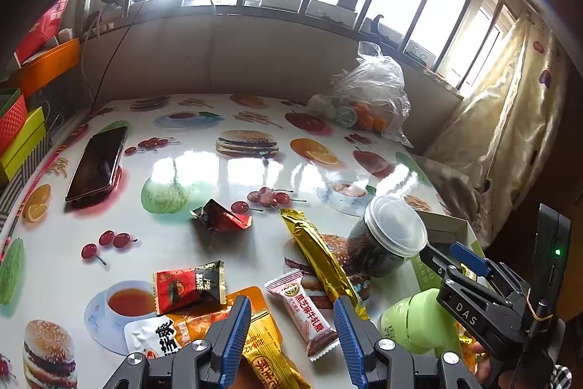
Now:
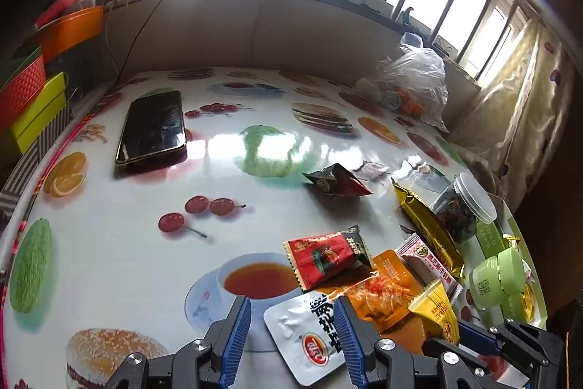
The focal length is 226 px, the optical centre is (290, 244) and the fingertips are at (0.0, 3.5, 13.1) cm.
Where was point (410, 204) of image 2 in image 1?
[298, 237]
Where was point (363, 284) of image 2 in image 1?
[207, 318]
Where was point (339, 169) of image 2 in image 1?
[215, 205]
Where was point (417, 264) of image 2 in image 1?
[283, 303]
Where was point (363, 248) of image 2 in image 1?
[215, 284]
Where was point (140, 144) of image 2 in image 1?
[84, 183]
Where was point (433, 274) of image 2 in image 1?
[297, 316]
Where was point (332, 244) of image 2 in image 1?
[183, 278]
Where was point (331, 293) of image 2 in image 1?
[176, 320]
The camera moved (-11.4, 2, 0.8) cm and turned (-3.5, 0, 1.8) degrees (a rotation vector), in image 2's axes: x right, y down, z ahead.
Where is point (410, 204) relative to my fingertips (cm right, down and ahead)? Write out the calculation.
Same point in image 1: (298, 237)
Lens distortion: too large to triangulate
Depth by eye ≈ 20.3 cm
Right of the camera ≈ 12.2 cm
Down from the camera ≈ -4.1 cm
From the fingertips = (right, down, depth) - fingertips = (12.2, -4.1, 20.3) - (0.0, 3.5, 13.1) = (12.2, -7.6, 7.2) cm
Between the fingers? no
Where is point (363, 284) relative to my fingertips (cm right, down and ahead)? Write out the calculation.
Same point in image 1: (207, 318)
Lens distortion: too large to triangulate
Depth by eye ≈ 15.4 cm
Right of the camera ≈ 5.2 cm
Down from the camera ≈ 2.9 cm
From the fingertips = (right, down, depth) - fingertips = (5.2, 2.9, 15.4) - (0.0, 3.5, 13.1) = (5.2, -0.6, 2.3) cm
Between the fingers? no
